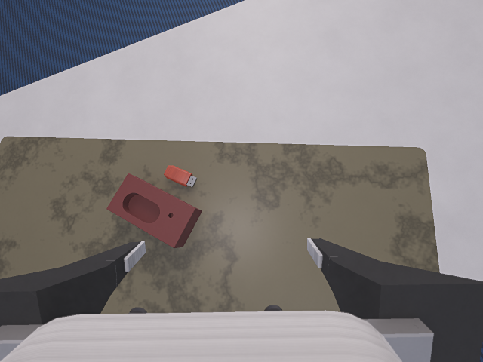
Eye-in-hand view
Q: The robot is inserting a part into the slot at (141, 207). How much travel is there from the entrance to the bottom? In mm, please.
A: 13 millimetres
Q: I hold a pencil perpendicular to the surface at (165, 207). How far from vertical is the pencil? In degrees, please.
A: 0°
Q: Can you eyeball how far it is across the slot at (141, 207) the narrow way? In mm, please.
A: 26 millimetres
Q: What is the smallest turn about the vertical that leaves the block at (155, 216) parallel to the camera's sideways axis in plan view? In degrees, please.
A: 27°
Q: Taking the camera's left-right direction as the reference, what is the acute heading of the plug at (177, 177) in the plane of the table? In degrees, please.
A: 24°
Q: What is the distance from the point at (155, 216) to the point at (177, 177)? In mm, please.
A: 58 millimetres
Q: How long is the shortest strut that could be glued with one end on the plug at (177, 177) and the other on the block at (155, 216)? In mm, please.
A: 17 millimetres
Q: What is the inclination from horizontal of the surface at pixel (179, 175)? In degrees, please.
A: 0°
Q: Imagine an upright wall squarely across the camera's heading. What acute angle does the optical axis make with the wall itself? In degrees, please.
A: 15°
